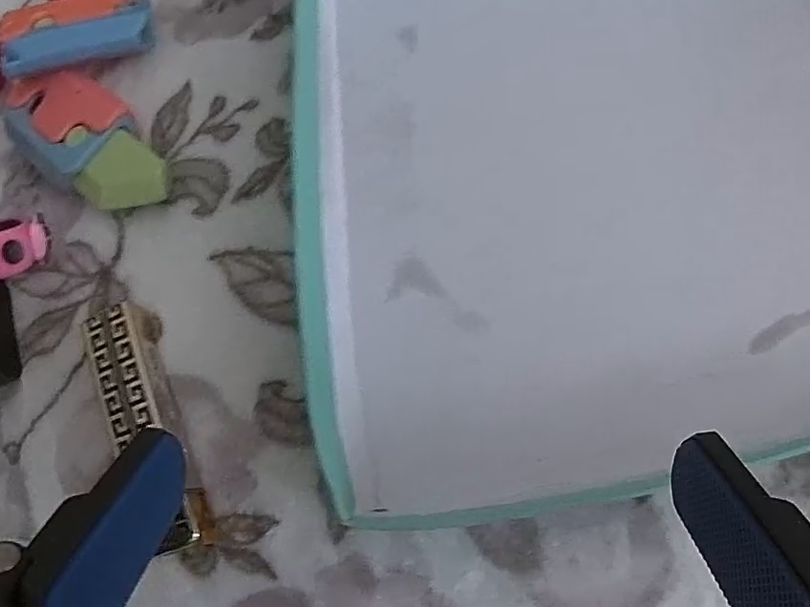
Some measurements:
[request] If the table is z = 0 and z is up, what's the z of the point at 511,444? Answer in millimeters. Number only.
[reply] 0
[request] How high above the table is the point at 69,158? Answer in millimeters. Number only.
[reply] 17
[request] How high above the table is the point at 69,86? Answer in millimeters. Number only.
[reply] 19
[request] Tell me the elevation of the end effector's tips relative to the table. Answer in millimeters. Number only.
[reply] 37
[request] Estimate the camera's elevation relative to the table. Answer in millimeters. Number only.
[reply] 170
